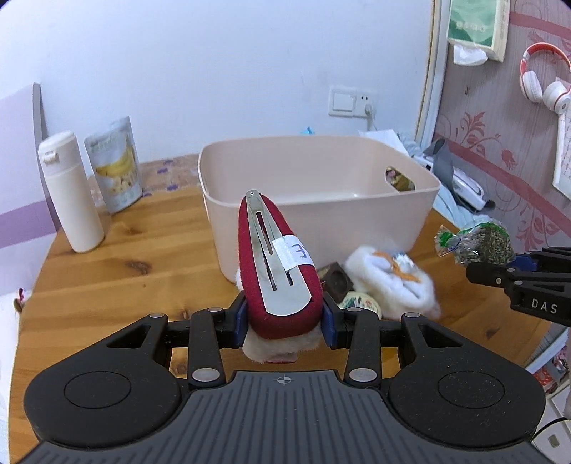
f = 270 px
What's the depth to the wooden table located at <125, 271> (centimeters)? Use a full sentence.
The wooden table located at <125, 271> is at a depth of 30.9 cm.
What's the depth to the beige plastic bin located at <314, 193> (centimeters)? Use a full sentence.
The beige plastic bin located at <314, 193> is at a depth of 46.7 cm.
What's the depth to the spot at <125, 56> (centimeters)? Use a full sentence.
The spot at <125, 56> is at a depth of 43.1 cm.
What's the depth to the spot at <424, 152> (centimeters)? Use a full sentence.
The spot at <424, 152> is at a depth of 73.5 cm.
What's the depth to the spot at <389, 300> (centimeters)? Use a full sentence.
The spot at <389, 300> is at a depth of 23.6 cm.
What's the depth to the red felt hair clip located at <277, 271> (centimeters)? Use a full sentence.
The red felt hair clip located at <277, 271> is at a depth of 13.2 cm.
